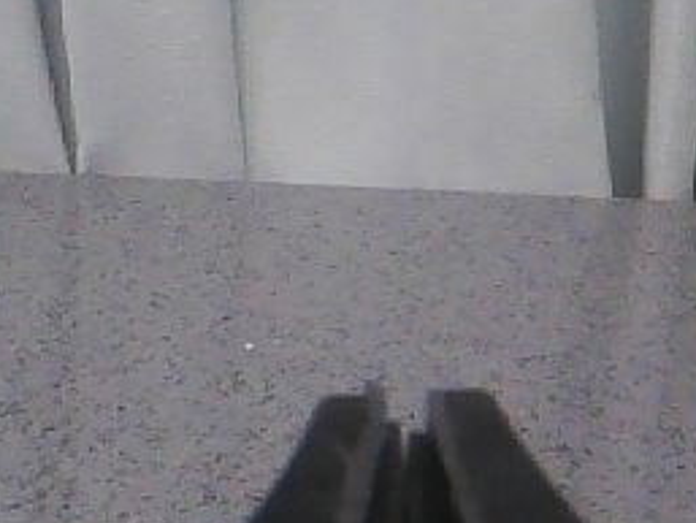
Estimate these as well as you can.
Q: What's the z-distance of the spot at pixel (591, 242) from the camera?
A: The estimated depth of the spot at pixel (591, 242) from the camera is 63.2 cm.
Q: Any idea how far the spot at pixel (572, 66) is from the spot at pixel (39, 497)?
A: The distance from the spot at pixel (572, 66) to the spot at pixel (39, 497) is 35.1 cm.
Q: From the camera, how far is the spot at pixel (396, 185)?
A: The distance from the camera to the spot at pixel (396, 185) is 69.3 cm.
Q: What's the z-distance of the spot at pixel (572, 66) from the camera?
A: The image puts the spot at pixel (572, 66) at a depth of 65.7 cm.
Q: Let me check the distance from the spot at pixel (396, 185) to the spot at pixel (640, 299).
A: The actual distance between the spot at pixel (396, 185) and the spot at pixel (640, 299) is close to 16.7 cm.
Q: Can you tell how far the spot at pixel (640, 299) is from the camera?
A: From where the picture was taken, the spot at pixel (640, 299) is about 57.3 cm away.
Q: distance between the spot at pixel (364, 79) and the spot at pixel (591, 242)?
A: The segment joining the spot at pixel (364, 79) and the spot at pixel (591, 242) has a length of 14.1 cm.
